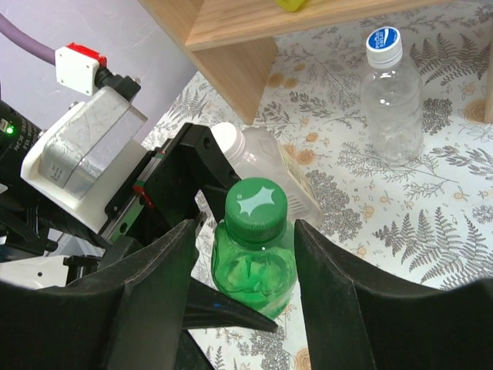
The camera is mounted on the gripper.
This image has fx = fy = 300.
**Question:** Does reaching the green cap located at (256, 215) with the camera take a longer move than reaching the white cap located at (384, 42)?
**Answer:** no

**Question:** Suppose you trimmed away the right half of the picture. Would most of the white cap located at (384, 42) remain?
**Answer:** no

**Question:** Should the photographer's focus distance for the green bottle located at (254, 265) be set nearer or farther compared with that for the slim bottle located at (390, 82)?
**Answer:** nearer

**Question:** To drag the white cap located at (384, 42) toward the middle of the image, which side of it do you hold, left or right?
**Answer:** left

**Question:** In pixel coordinates, is x of the slim bottle located at (390, 82) minus x of the green bottle located at (254, 265) positive or negative?
**Answer:** positive

**Question:** If pixel rows were numbered from the bottom of the photo upward, which of the white cap located at (384, 42) or the green cap located at (256, 215) would sit on a higher-numbered row?
**Answer:** the white cap

